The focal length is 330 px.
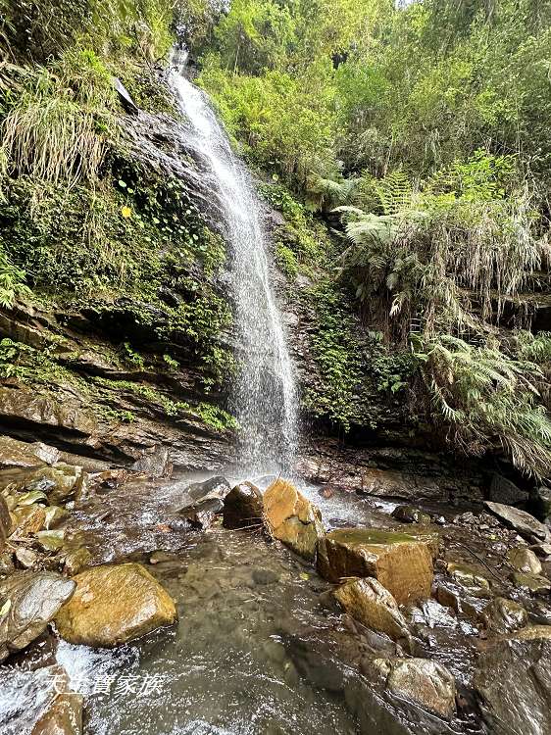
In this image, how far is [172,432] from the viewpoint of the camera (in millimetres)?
5484

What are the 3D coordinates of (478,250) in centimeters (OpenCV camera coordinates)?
(375, -216, 617)

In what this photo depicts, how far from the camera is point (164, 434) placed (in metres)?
5.40

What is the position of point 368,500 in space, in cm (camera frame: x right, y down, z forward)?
(154, 220, 555)

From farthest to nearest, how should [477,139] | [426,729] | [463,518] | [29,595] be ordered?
[477,139]
[463,518]
[29,595]
[426,729]

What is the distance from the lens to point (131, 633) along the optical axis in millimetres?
2168

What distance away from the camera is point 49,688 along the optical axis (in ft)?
5.87

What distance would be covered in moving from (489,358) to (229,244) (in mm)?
5258

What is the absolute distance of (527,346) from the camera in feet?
19.1

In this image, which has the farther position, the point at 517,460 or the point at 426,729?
the point at 517,460

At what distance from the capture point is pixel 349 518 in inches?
183

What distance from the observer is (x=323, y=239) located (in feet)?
28.7

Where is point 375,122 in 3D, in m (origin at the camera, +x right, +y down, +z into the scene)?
(2.86, -7.05, 9.62)

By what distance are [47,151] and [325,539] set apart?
6.29m

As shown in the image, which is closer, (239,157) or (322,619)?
(322,619)

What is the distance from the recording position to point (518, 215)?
6355 mm

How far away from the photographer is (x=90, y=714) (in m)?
1.73

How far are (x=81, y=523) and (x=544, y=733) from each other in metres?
3.79

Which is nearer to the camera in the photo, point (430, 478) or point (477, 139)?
point (430, 478)

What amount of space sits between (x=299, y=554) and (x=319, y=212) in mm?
8692

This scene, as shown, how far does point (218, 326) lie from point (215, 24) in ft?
51.6

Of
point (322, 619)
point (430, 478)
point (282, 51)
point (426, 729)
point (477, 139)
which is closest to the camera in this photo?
point (426, 729)

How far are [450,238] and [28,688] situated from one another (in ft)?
25.2
